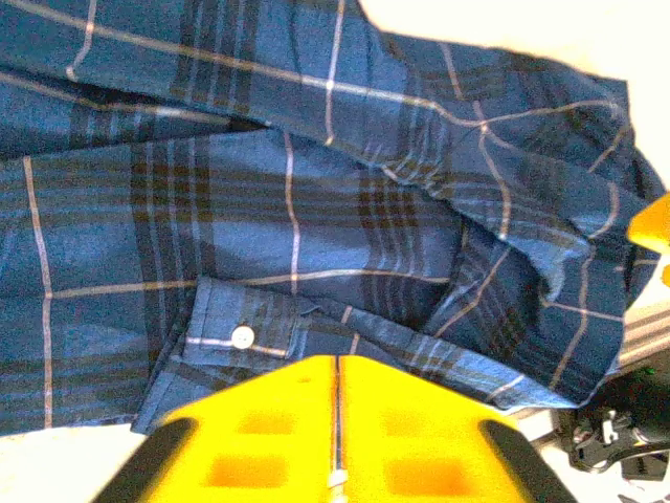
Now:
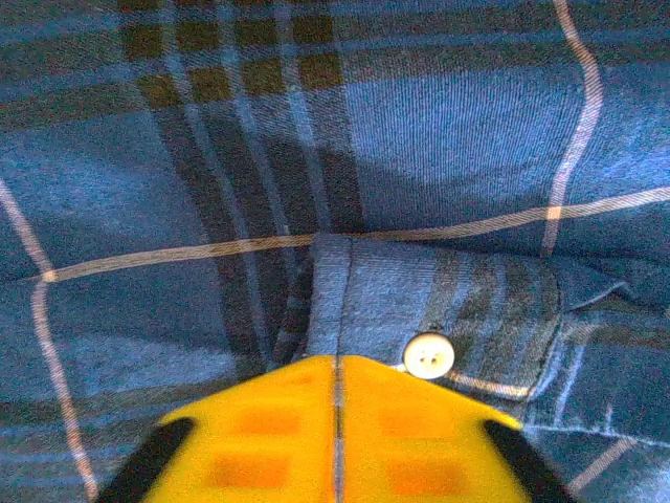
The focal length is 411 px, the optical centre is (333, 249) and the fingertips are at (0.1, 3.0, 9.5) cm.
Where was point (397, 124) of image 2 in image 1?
[232, 236]
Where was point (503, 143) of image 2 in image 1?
[270, 247]
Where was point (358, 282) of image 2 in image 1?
[214, 297]
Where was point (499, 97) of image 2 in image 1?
[267, 231]
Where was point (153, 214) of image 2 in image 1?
[117, 266]
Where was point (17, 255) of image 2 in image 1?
[37, 283]
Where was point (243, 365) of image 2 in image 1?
[152, 342]
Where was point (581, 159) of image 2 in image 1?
[298, 256]
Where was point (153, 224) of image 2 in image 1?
[116, 271]
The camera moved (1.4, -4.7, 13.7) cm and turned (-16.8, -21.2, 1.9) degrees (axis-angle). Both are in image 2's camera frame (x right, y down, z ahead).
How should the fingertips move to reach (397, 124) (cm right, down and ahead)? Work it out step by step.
Match in image 1: (232, 236)
Lens distortion: small, but the point shifts too little to triangulate reliably
Depth ≈ 8.2 cm
Right of the camera = (x - centre x) * depth / focal length = (397 - 333) * 8.2 / 411 = 1.3 cm
Down from the camera = (y - centre y) * depth / focal length = (124 - 249) * 8.2 / 411 = -2.5 cm
From the fingertips = (right, down, depth) - fingertips = (1.3, -2.5, 8.2) - (0.1, 3.0, 9.5) = (1.2, -5.5, -1.3) cm
Would closing now pinch that exact spot? no
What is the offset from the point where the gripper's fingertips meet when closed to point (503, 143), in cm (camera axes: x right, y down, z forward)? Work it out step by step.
Match in image 1: (270, 247)
Lens distortion: small
With the camera's turn undone = (270, 247) rotated by (16.8, 21.2, -1.9) degrees = (424, 120)
Disparity in x = 424 - 503 = -79 px
Pixels from centre = 424 - 333 = 91 px
Depth = (focal length * move right - pixels from centre * move ahead) / disparity = (411 * 1.4 - 91 * 13.7) / (-79) = (575.4 - 1246.7) / (-79) = -671.3 / (-79) = 8.5 cm
Right of the camera = (x - centre x) * depth / focal length = (503 - 333) * 8.5 / 411 = 3.5 cm
Down from the camera = (y - centre y) * depth / focal length = (143 - 249) * 8.5 / 411 = -2.2 cm
From the fingertips = (right, down, depth) - fingertips = (3.5, -2.2, 8.5) - (0.1, 3.0, 9.5) = (3.4, -5.2, -1.0) cm
Would closing now pinch that exact spot? no
